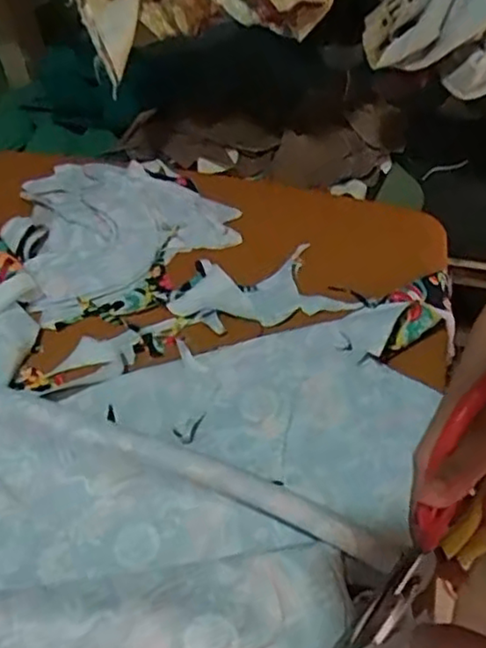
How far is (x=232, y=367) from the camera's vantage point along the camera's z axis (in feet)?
1.584

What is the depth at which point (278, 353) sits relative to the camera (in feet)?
1.577

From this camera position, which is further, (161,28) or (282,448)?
(161,28)

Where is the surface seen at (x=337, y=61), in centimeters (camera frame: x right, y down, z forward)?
(13.2, -36.9, 90.9)

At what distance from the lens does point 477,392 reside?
33.2cm

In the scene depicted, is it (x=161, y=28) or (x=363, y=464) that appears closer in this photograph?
(x=363, y=464)

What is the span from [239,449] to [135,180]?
288mm

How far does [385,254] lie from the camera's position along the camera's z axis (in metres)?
0.595

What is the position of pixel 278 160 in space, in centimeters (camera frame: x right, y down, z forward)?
(4.2, -19.5, 77.9)

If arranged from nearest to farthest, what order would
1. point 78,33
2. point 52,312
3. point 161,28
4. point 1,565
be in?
point 1,565, point 52,312, point 161,28, point 78,33

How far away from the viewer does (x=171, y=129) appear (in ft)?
2.622

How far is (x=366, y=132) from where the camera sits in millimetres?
757

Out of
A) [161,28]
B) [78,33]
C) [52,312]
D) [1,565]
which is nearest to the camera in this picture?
[1,565]

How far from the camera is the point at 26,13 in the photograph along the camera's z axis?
81.8 cm

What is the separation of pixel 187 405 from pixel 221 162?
387 millimetres

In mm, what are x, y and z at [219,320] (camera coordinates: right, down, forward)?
(-18, -3, 523)

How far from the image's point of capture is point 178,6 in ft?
1.937

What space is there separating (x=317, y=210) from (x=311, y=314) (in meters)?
0.129

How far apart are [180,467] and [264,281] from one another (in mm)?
193

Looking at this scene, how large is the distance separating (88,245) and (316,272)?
0.195 m

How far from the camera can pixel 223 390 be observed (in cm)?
47.7

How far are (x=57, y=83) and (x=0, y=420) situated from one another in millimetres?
595

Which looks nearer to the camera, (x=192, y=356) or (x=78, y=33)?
(x=192, y=356)
